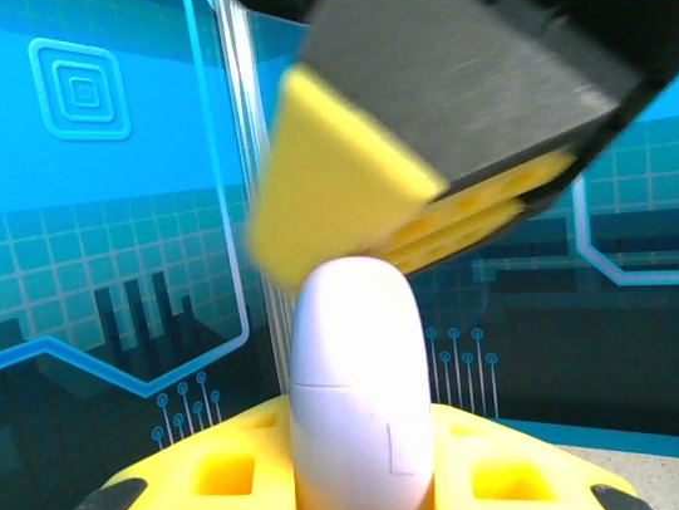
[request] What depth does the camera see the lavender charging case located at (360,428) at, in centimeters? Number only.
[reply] 6.1
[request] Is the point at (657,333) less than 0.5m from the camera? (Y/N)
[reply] N
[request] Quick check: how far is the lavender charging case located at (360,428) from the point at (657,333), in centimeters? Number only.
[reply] 68.5
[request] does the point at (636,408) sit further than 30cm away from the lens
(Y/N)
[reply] Y
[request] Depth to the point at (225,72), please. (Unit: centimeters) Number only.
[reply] 81.3
